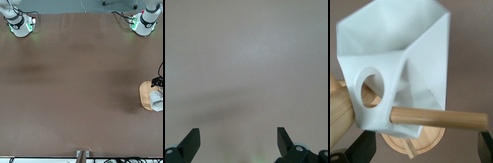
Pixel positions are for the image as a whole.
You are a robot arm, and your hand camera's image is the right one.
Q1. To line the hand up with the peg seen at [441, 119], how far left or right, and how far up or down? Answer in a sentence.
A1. Aiming the tool tip at the peg seen at [441, 119] without moving forward requires 12 millimeters to the right and 44 millimeters up.

